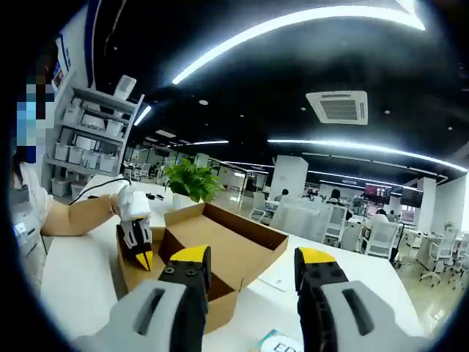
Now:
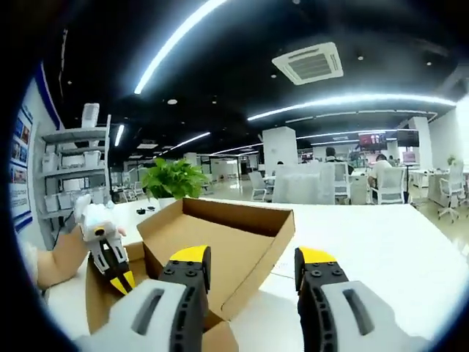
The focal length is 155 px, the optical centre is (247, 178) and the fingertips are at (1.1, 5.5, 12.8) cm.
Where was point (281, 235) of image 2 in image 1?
[277, 250]
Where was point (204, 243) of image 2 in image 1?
[212, 241]
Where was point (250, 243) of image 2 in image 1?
[252, 250]
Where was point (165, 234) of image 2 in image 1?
[184, 226]
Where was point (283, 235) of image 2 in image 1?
[278, 251]
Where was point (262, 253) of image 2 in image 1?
[261, 260]
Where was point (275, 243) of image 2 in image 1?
[272, 255]
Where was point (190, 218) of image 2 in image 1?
[207, 219]
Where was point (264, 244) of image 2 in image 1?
[264, 254]
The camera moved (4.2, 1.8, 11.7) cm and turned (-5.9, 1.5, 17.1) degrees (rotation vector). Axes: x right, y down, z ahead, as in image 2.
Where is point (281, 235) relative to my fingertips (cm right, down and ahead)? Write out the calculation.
In image 1: (277, 250)
Lens distortion: too large to triangulate
Estimated depth ~ 16.8 cm
Right of the camera ~ 3.9 cm
Down from the camera ~ 6.5 cm
Offset = (right, down, depth) - fingertips = (3.9, 6.5, 16.8) - (1.1, 5.5, 12.8) = (2.8, 1.0, 4.0) cm
Between the fingers? no
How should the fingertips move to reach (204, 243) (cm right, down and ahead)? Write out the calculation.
In image 1: (212, 241)
Lens distortion: too large to triangulate
Estimated depth ~ 24.0 cm
Right of the camera ~ -7.5 cm
Down from the camera ~ 10.9 cm
Offset = (right, down, depth) - fingertips = (-7.5, 10.9, 24.0) - (1.1, 5.5, 12.8) = (-8.6, 5.4, 11.2) cm
Between the fingers? no
